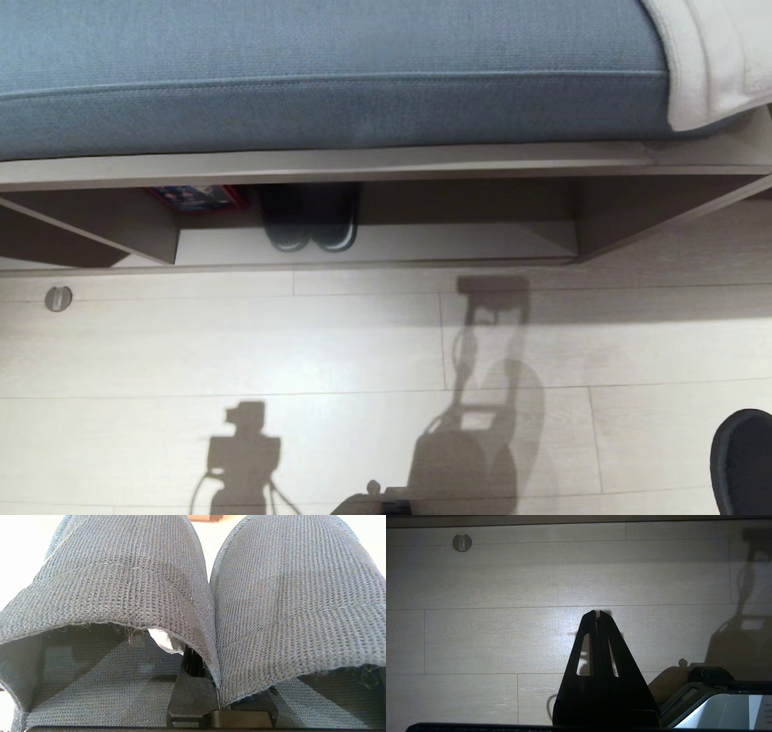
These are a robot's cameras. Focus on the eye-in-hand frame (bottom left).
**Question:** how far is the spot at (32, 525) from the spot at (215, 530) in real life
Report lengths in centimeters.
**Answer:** About 54.5 centimeters.

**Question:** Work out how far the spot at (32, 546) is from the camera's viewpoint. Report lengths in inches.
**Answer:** About 22.5 inches.

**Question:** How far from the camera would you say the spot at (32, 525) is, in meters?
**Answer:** About 0.572 meters.

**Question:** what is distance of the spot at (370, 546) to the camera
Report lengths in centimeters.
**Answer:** About 57.4 centimeters.

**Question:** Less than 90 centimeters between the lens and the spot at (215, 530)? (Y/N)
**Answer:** Y.

